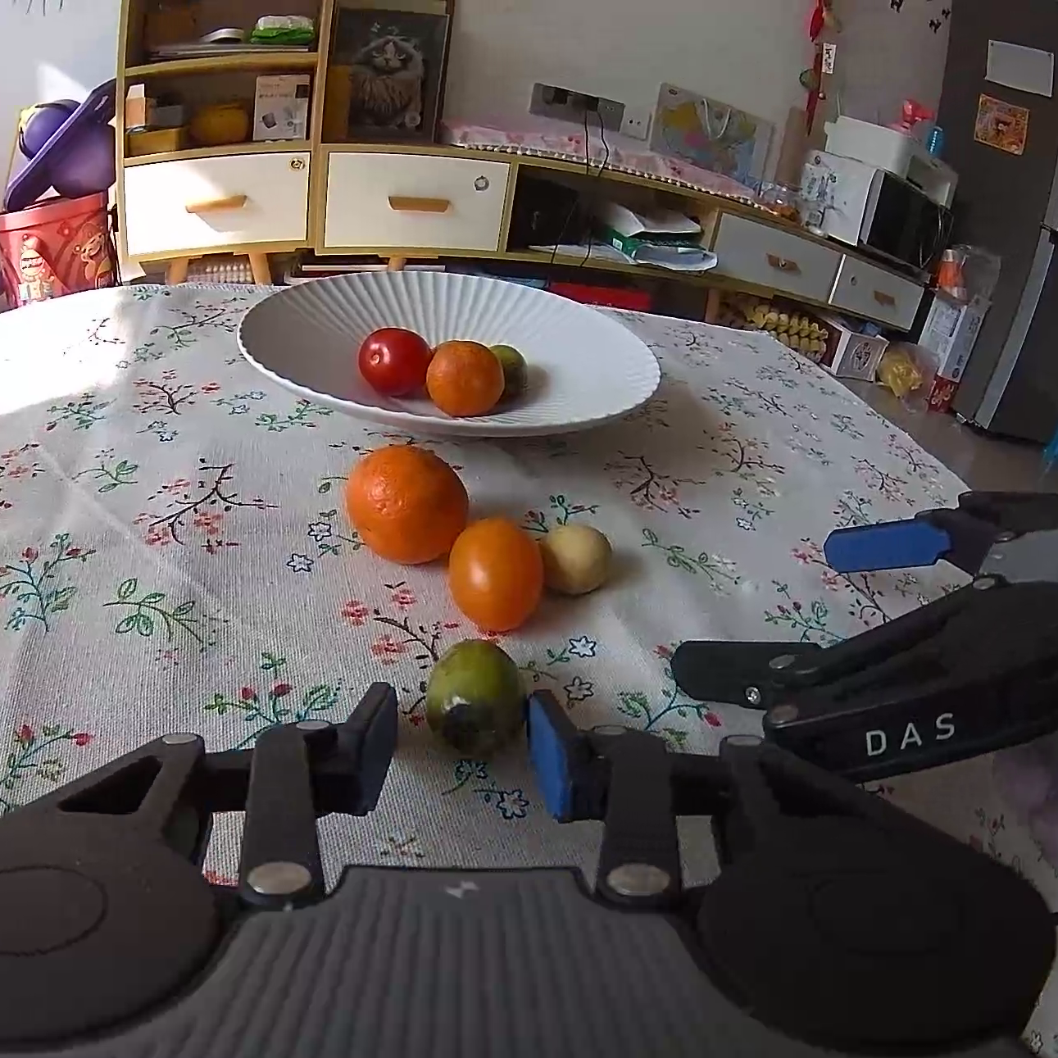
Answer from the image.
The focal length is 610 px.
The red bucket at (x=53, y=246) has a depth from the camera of 863mm.
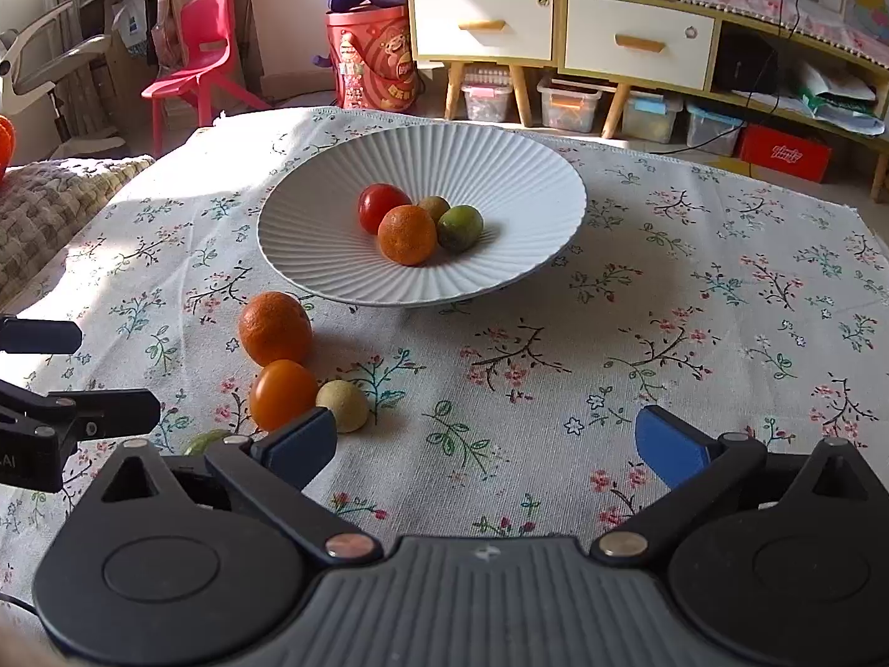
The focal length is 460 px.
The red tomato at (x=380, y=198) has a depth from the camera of 292mm.
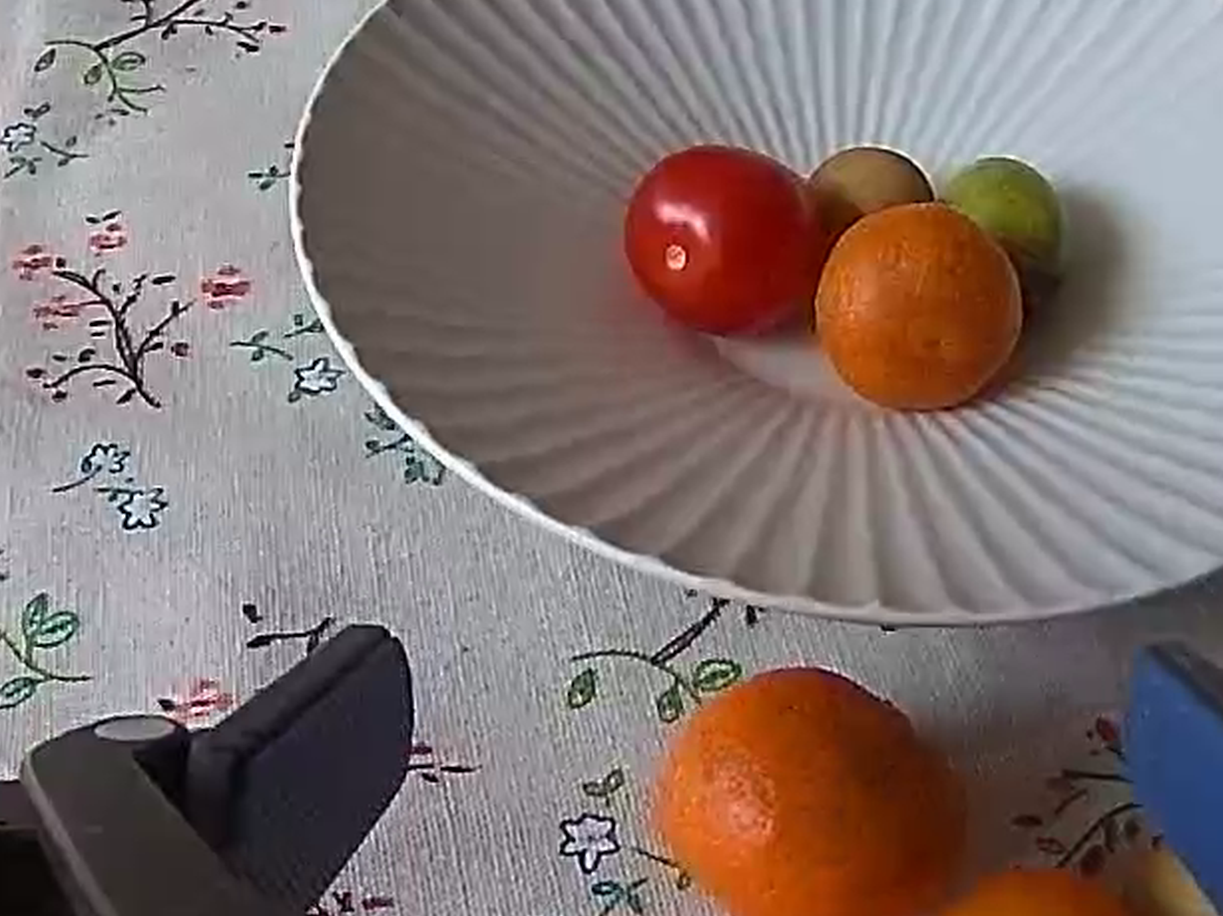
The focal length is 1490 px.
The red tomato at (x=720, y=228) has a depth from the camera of 265mm.
